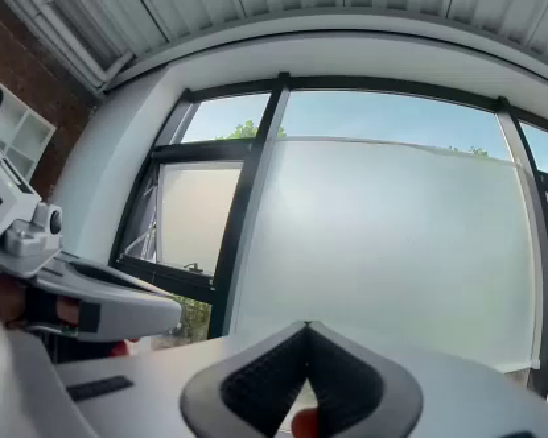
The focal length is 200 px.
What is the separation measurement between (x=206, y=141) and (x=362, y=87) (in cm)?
111.6

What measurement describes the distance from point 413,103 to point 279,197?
3.689ft

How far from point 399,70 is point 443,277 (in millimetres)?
1339

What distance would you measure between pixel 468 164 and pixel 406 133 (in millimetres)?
414

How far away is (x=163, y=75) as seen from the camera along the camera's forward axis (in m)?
1.348

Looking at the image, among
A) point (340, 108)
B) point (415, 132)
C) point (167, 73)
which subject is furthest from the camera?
point (167, 73)

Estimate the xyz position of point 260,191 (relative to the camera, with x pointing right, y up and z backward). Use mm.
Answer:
(-74, 148, -1099)

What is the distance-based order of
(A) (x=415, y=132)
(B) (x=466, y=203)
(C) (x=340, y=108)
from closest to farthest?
(B) (x=466, y=203)
(A) (x=415, y=132)
(C) (x=340, y=108)

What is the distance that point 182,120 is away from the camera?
5.315 ft

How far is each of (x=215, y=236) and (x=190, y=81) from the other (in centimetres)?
135.9

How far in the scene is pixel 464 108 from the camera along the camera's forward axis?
3.002 ft

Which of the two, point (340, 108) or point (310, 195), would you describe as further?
point (340, 108)

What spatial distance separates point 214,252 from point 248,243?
0.381m

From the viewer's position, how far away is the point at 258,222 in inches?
42.16

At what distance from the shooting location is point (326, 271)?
0.874 metres

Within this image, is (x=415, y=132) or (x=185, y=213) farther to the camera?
(x=185, y=213)

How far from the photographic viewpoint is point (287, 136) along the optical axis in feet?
3.972

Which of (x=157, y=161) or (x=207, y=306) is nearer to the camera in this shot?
(x=207, y=306)

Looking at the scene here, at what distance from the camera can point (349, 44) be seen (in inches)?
37.87

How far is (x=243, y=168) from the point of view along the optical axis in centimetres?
107.6

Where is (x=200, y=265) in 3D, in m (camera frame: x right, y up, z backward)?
(-0.508, -0.313, -1.337)

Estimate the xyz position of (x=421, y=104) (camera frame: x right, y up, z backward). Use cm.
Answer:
(96.5, 80.4, -102.1)

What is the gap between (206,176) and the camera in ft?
4.452
